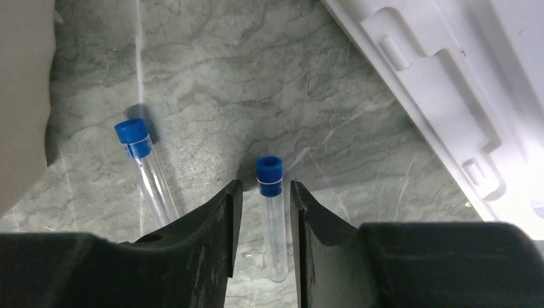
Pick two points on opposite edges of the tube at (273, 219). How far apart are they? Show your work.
True size ≈ 1.2 cm
Endpoints: (263, 220), (284, 218)
Size in the image = sqrt((284 - 263)^2 + (220 - 218)^2) = 21 px
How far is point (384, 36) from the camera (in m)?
0.11
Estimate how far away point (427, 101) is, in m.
0.12
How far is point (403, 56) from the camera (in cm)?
10.8
